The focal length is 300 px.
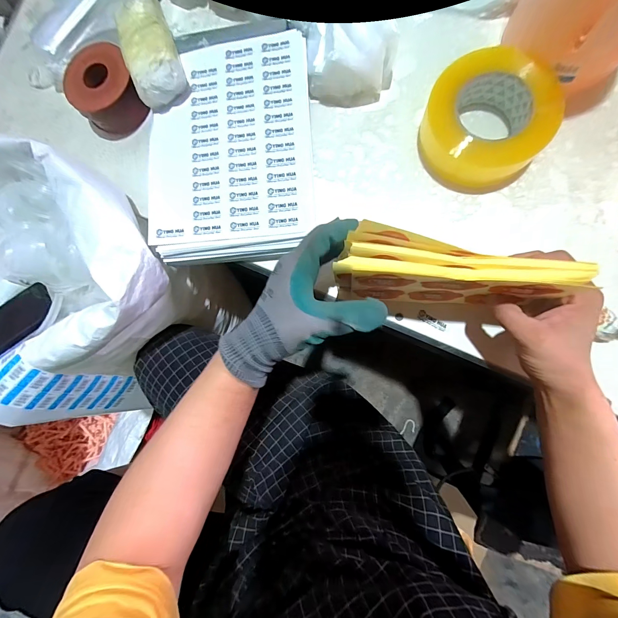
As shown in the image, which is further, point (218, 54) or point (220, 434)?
point (218, 54)

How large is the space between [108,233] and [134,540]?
1.016 ft

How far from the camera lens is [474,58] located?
31.4cm

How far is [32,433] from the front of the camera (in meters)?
1.066

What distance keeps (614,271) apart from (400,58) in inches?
14.37

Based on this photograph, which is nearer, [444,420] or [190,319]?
[190,319]

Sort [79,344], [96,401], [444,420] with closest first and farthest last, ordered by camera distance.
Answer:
[79,344], [96,401], [444,420]

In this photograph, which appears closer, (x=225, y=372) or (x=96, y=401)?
(x=225, y=372)

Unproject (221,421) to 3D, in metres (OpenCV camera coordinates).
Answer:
(-0.080, 0.103, 0.280)

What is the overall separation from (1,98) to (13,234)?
247 mm

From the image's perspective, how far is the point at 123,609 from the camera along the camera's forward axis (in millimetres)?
217

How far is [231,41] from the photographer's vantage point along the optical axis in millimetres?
396

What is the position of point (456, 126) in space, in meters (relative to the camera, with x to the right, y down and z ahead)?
(0.168, -0.207, 0.346)

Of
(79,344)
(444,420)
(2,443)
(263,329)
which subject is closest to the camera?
(263,329)

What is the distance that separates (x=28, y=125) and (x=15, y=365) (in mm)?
371

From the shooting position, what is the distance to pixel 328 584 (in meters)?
0.295

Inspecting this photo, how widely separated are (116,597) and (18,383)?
30.6 cm

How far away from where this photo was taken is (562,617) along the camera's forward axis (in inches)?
11.07

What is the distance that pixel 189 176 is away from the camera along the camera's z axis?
381mm

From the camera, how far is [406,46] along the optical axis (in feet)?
1.257

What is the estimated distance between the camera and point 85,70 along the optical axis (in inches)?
15.96

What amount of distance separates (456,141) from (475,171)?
42mm

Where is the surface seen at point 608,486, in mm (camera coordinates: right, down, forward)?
(269, 160, 273)
